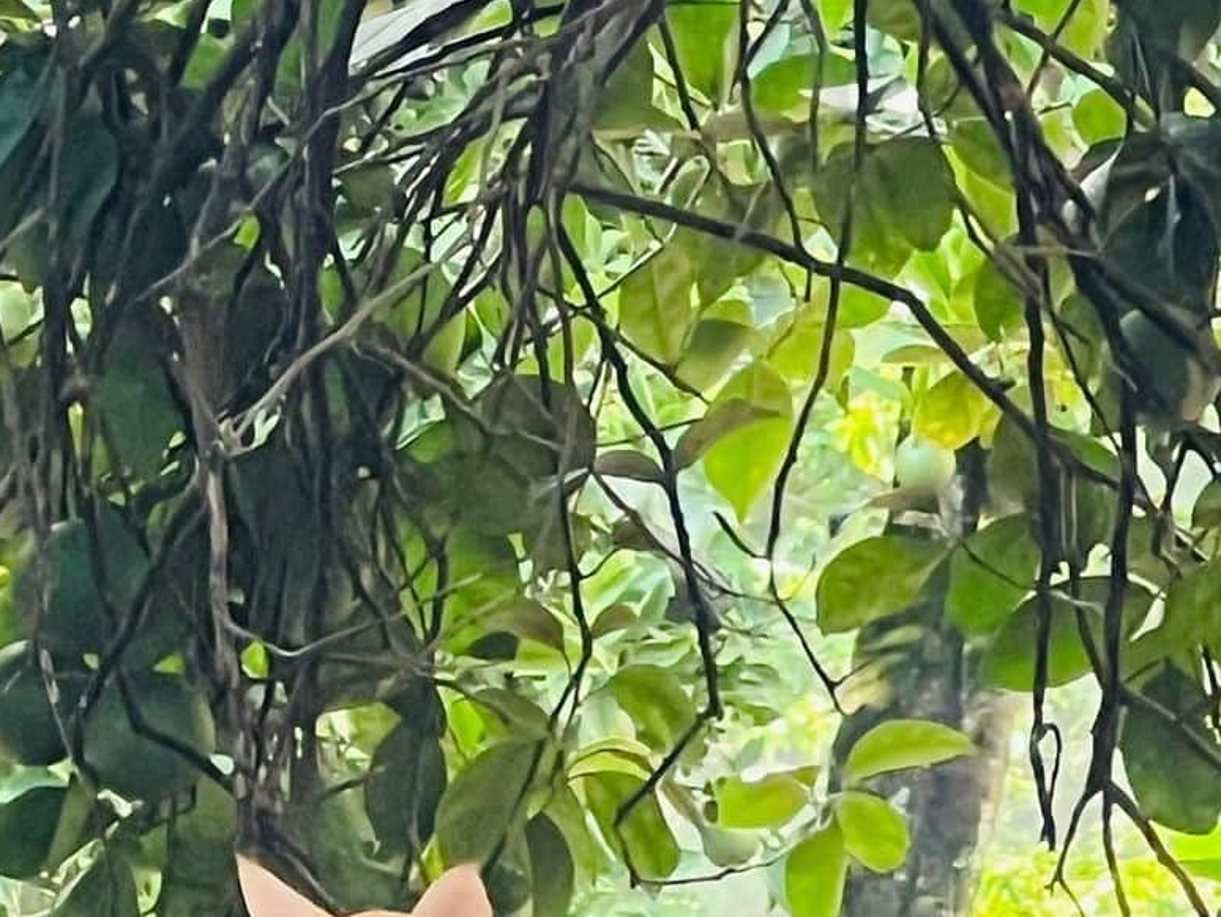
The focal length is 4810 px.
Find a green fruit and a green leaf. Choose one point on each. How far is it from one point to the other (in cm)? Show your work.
Green fruit: pixel (97, 591), depth ~ 211.4 cm
Green leaf: pixel (1062, 636), depth ~ 225.5 cm
Offset across the image ~ 44.5 cm
Depth offset = 225.5 - 211.4 = 14.1 cm
Total distance = sqrt(offset across the image**2 + depth offset**2) = sqrt(44.5**2 + 14.1**2) = 46.7 cm
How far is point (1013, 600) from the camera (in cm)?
224.9
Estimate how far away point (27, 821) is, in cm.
223.9
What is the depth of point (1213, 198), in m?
2.117
